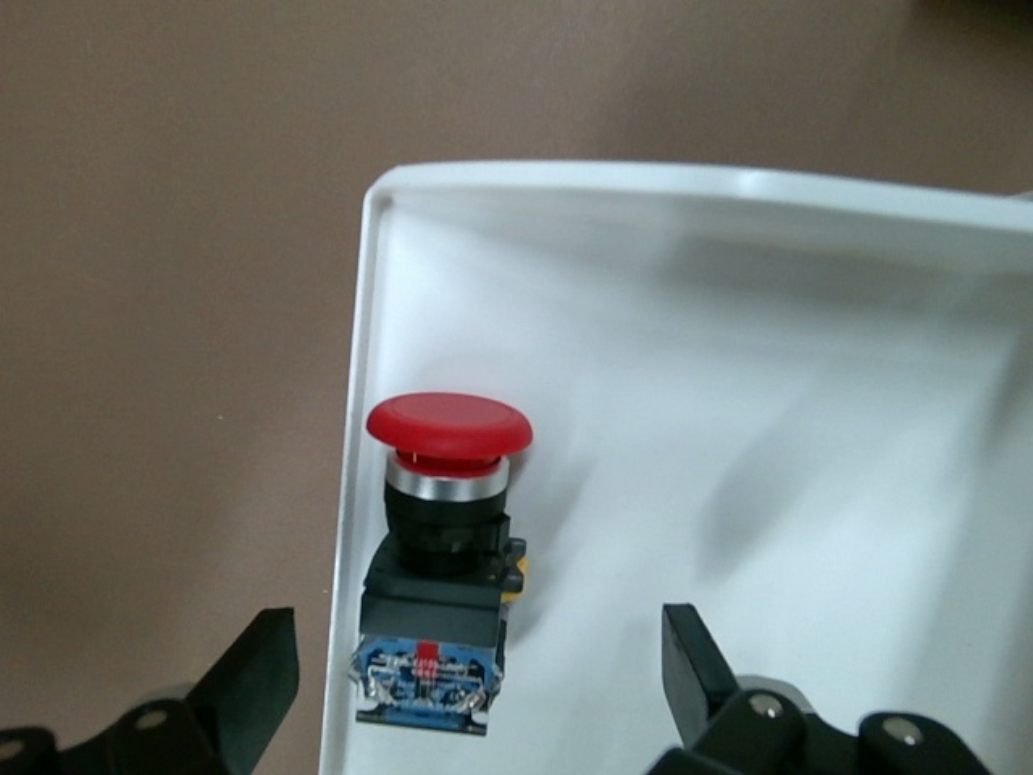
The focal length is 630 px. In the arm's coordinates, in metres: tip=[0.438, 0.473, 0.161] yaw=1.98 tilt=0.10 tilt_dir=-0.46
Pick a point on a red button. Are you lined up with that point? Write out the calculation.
Red button: pixel (454, 431)
Where the gripper would land: (479, 617)
Gap right in the image ≈ -0.003 m
Gap up in the image ≈ 0.054 m
Image right, in the arm's axes = (cos(yaw), sin(yaw)) = (cos(1.98), sin(1.98)) = (-0.398, 0.917)
Image up, in the arm's axes = (-sin(yaw), cos(yaw)) = (-0.917, -0.398)
Move = gap right × image right + gap up × image up = -0.003 × (-0.398, 0.917) + 0.054 × (-0.917, -0.398) = (-0.048, -0.024) m
Target = tip + move = (0.438, 0.473) + (-0.048, -0.024) = (0.390, 0.449) m
Length of the move = √((-0.048)² + (-0.024)²) = 0.054 m
Lined up (within 0.02 m)? 0.054 ≥ 0.02, so no
